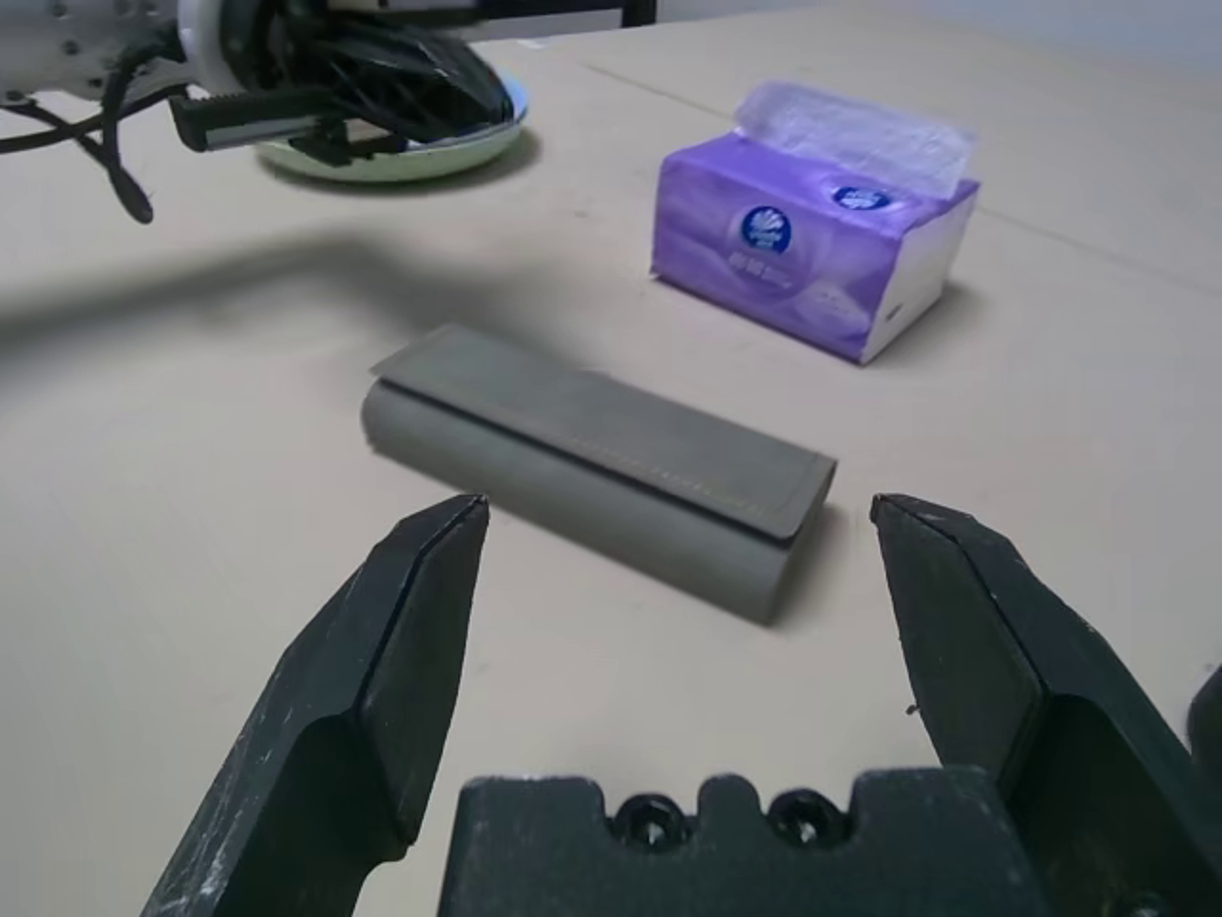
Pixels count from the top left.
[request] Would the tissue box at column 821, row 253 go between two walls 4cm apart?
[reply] No
